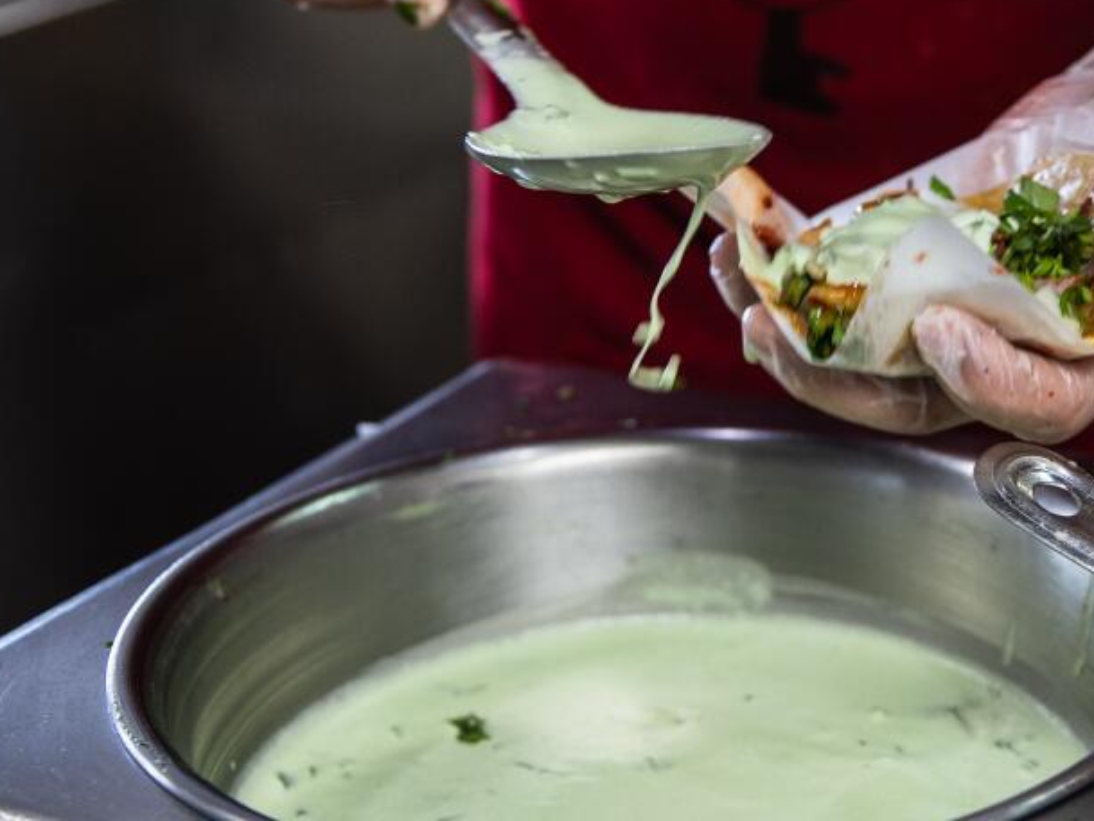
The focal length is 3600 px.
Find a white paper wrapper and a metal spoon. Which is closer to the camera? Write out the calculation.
White paper wrapper: at (974, 270), depth ≈ 104.5 cm
Metal spoon: at (581, 119), depth ≈ 115.2 cm
Compare the depths: 104.5 < 115.2
Answer: white paper wrapper
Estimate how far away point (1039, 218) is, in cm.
109.1
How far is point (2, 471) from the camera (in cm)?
167.7
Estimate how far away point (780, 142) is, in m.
1.387
